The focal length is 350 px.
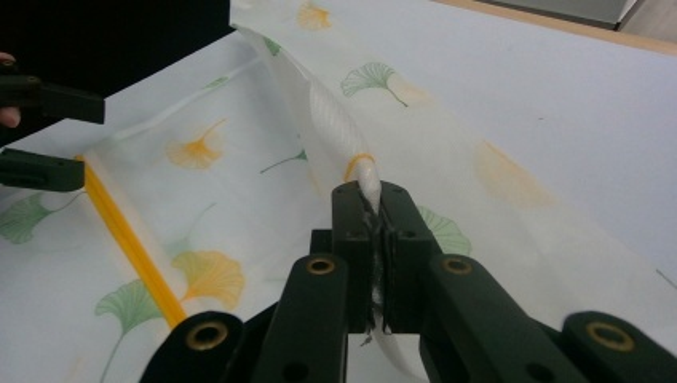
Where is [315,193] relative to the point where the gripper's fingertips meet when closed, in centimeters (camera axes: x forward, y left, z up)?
(12.4, 2.4, 0.7)

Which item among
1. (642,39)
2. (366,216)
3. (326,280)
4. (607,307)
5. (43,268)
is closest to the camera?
(326,280)

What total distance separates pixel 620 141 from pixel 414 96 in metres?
0.15

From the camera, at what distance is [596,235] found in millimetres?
190

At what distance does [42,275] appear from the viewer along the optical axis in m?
0.23

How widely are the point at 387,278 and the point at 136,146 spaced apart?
0.29 metres

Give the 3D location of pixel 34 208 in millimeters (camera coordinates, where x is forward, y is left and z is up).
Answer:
(265, 233, -12)

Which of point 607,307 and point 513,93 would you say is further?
point 513,93

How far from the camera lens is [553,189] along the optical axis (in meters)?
0.21

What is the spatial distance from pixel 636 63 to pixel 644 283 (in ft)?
0.68

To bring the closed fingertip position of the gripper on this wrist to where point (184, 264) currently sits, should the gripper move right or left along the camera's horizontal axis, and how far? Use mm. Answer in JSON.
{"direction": "left", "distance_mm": 104}

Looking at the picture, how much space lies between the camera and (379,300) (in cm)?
8.7

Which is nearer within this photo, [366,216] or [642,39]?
[366,216]

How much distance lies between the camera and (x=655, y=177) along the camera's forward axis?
8.22 inches

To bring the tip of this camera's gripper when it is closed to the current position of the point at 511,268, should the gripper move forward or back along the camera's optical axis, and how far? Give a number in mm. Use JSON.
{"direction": "forward", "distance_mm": 73}

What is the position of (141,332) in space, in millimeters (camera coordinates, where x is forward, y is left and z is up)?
(192, 109, -78)

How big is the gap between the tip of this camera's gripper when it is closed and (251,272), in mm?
117

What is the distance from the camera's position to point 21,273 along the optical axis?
230 mm

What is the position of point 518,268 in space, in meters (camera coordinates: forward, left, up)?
(0.184, -0.097, -0.041)

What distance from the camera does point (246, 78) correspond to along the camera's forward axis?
1.122 ft

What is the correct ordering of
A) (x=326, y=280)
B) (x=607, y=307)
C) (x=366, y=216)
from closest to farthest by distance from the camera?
(x=326, y=280)
(x=366, y=216)
(x=607, y=307)

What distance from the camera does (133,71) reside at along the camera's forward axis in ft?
1.38

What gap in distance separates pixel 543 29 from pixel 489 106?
13.5 cm

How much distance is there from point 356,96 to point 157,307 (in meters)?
0.22

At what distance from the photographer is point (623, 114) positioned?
0.24 m

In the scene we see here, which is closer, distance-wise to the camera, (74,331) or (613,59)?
(74,331)

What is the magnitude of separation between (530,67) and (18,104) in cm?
40.7
